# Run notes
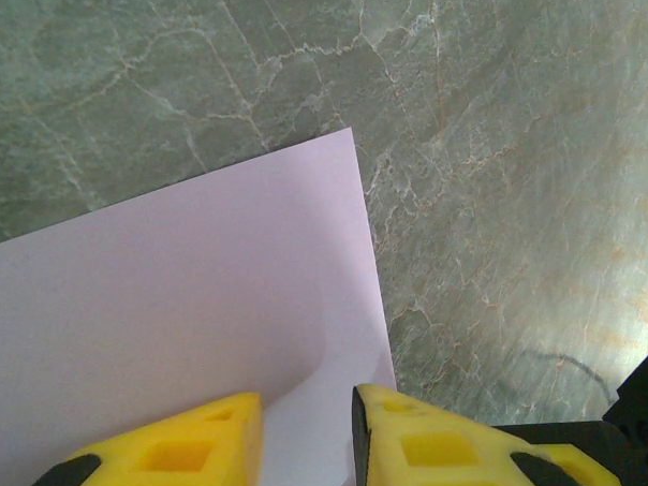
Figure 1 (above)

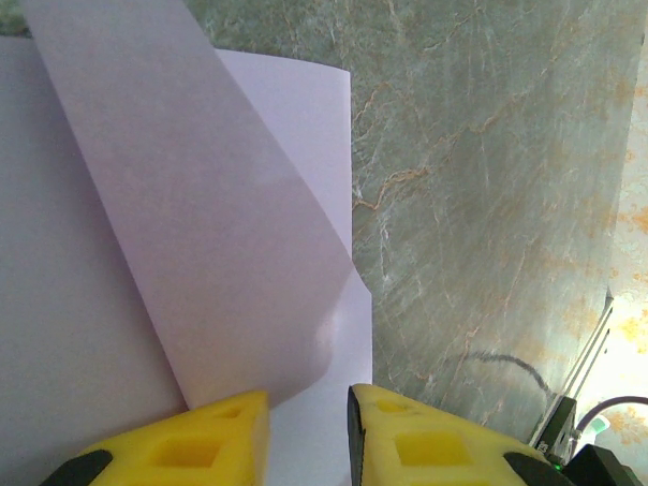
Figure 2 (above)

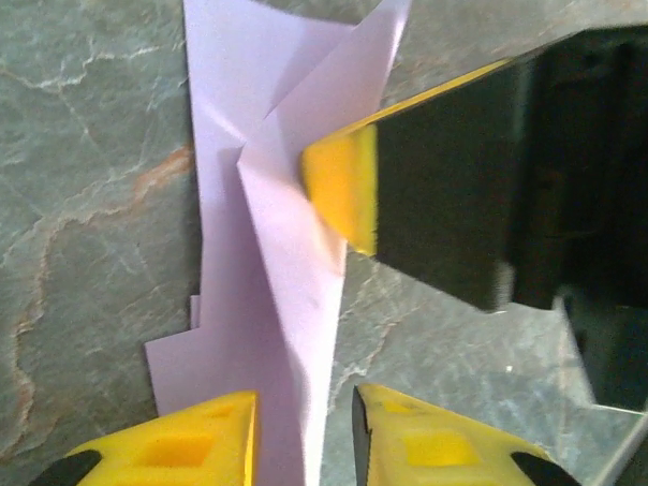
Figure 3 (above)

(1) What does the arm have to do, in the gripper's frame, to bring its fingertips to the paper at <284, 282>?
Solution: left: 0.7 centimeters, then up: 0.9 centimeters, then forward: 4.1 centimeters
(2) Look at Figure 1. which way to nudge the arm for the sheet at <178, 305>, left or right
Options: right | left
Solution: left
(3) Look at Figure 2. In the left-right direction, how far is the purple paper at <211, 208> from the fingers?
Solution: left: 1.8 centimeters
